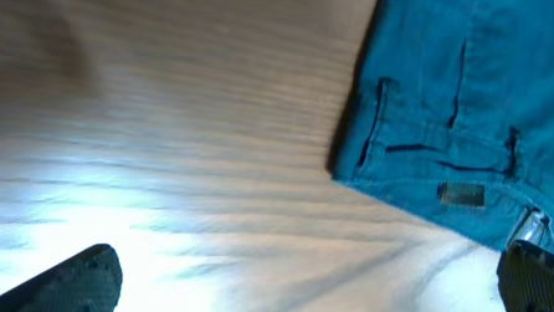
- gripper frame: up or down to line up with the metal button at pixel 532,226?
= down
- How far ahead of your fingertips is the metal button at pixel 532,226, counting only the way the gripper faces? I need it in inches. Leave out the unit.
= 5.8
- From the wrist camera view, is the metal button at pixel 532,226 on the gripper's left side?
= No.
